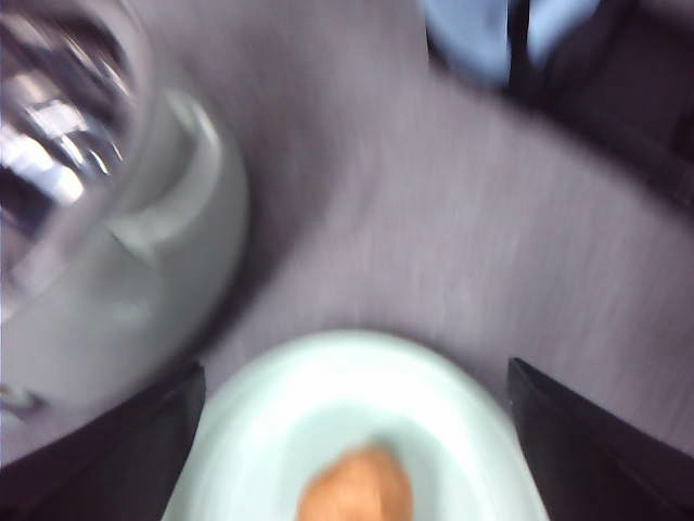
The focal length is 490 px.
As for pixel (411,421) and pixel (79,161), the farther away is pixel (79,161).
The distance from the camera to pixel (244,352) comes out to 31.9 cm.
Looking through the camera, pixel (319,378) is about 28.8 cm away.
The depth at pixel (279,448) is 28.4 cm.
Measured from the camera, pixel (515,163) is 33.2 cm away.
The estimated depth of pixel (101,386) from the camera is 27.5 cm.
